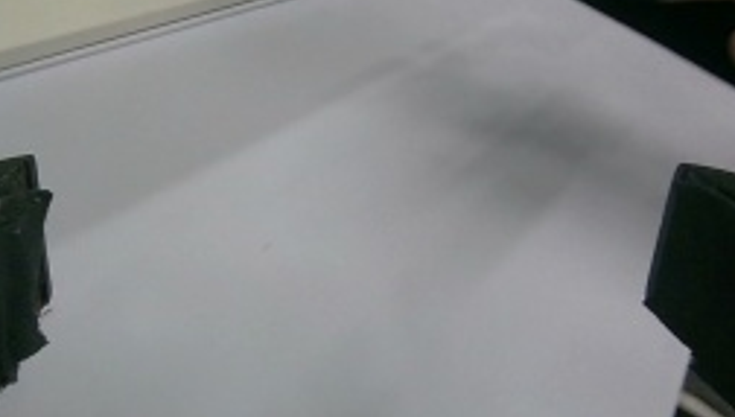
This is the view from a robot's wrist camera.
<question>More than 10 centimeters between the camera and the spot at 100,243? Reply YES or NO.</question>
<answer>YES</answer>
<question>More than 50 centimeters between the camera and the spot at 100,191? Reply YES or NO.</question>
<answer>NO</answer>
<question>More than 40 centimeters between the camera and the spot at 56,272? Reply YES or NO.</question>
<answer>NO</answer>
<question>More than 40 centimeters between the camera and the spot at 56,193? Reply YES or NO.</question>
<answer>NO</answer>
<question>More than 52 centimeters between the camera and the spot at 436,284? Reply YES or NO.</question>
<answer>NO</answer>
